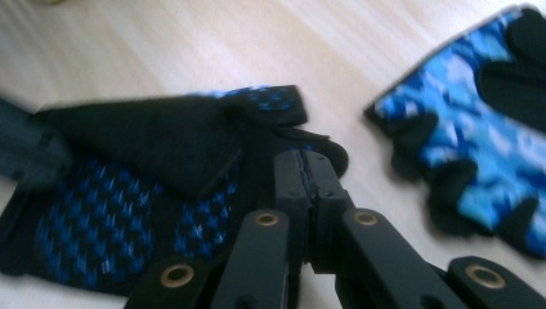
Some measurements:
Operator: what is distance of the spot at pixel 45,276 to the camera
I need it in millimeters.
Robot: The camera is 94 millimeters from the spot at pixel 45,276.
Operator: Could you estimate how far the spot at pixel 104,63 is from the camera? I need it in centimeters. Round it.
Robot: Looks like 14 centimeters.
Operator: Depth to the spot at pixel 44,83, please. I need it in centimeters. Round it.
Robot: The spot at pixel 44,83 sits about 13 centimeters away.
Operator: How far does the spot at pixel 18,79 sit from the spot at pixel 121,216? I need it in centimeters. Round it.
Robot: My estimate is 10 centimeters.
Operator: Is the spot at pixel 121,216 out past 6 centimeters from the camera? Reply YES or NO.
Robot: YES
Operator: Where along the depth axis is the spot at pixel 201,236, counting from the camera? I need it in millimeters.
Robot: Around 85 millimeters.
